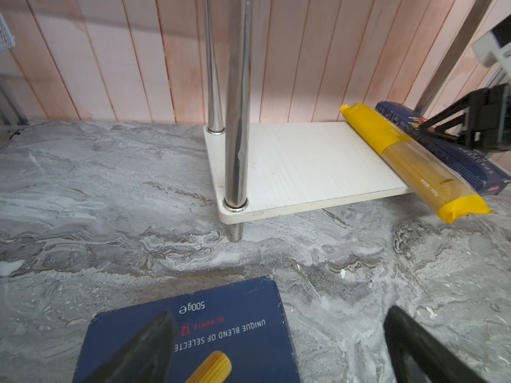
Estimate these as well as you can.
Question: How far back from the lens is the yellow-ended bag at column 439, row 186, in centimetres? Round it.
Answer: Close to 31 cm.

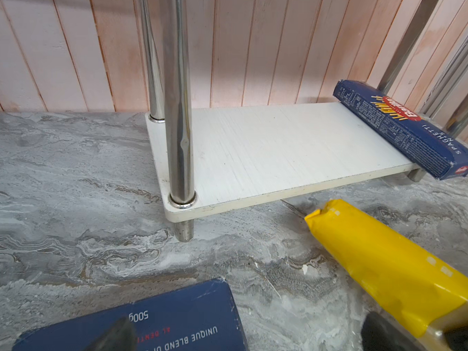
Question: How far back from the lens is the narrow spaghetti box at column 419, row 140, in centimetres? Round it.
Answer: Close to 37 cm.

